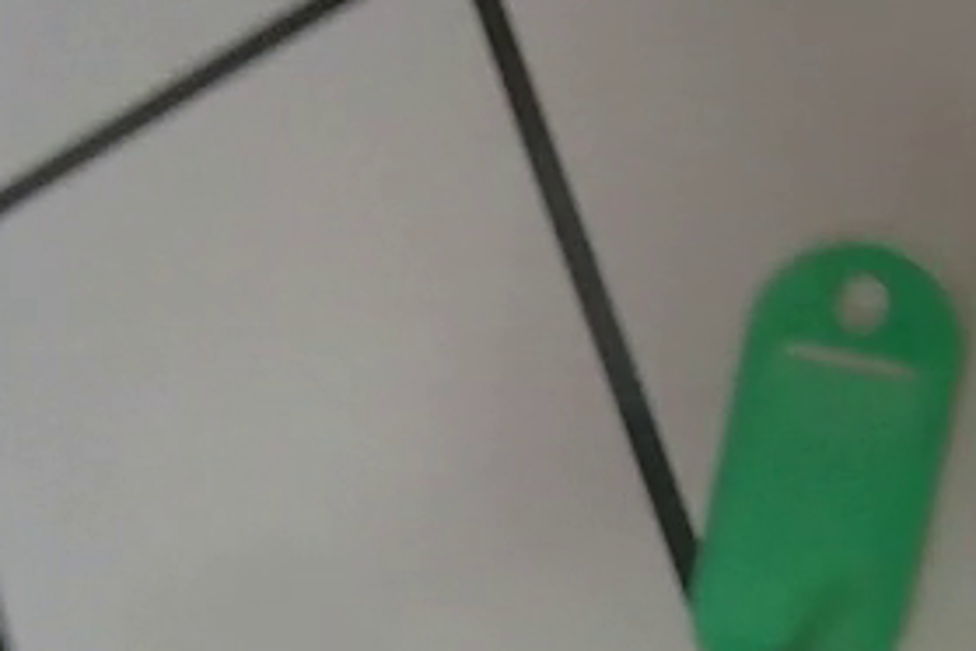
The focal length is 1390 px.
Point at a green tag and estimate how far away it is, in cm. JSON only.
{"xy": [848, 372], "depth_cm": 14.0}
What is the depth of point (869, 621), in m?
0.139
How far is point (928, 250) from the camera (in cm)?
13.9
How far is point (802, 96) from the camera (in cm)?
14.5
